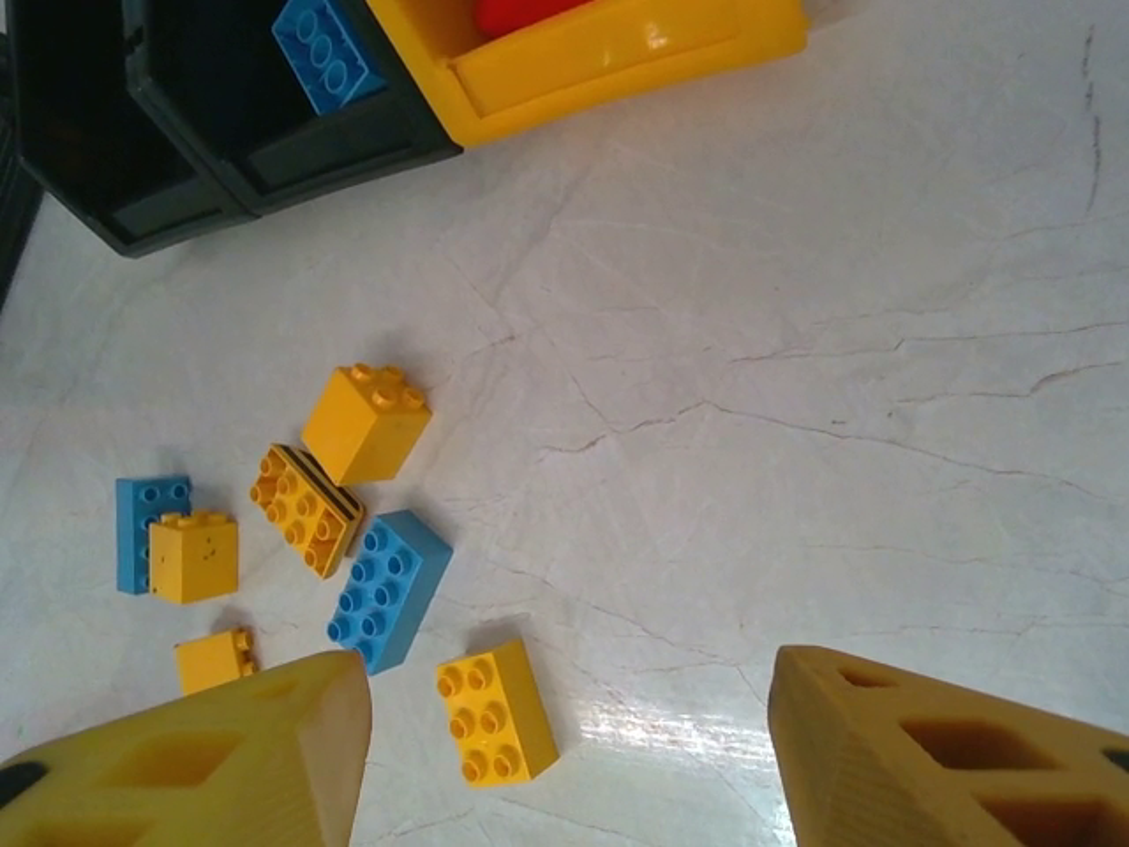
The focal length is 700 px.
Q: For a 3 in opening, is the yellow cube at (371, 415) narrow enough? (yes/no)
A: yes
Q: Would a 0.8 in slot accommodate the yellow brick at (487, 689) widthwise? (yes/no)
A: no
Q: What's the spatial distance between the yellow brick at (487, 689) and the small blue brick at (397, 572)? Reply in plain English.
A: About 2.3 in apart.
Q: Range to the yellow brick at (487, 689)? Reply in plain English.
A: Somewhere near 10.2 in.
